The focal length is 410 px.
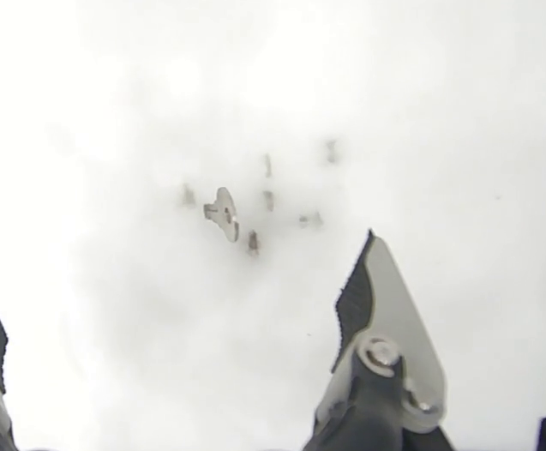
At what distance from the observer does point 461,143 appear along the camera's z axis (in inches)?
6.48

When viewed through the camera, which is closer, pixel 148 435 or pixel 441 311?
pixel 441 311

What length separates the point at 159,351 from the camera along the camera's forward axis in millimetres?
196

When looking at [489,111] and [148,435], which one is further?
[148,435]

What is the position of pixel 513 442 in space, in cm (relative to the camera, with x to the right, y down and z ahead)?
(11.2, 10.1, 21.6)

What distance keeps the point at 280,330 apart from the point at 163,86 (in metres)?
0.117

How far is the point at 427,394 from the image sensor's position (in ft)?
0.313

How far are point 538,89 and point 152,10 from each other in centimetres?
13.7

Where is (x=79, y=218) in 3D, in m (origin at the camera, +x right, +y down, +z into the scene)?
(-0.086, -0.003, 0.171)

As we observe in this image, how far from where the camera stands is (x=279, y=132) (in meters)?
0.161

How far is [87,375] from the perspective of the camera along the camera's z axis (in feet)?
0.663

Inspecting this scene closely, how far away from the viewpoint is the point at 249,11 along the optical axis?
145mm

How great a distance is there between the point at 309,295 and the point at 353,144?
6.6cm

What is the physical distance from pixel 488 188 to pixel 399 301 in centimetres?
8.0

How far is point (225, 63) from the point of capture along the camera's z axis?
151mm

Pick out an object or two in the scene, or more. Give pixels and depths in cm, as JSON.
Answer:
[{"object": "small key", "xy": [224, 211], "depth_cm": 17.1}]

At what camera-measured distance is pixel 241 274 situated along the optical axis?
0.595 ft

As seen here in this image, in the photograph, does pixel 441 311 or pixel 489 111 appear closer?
pixel 489 111
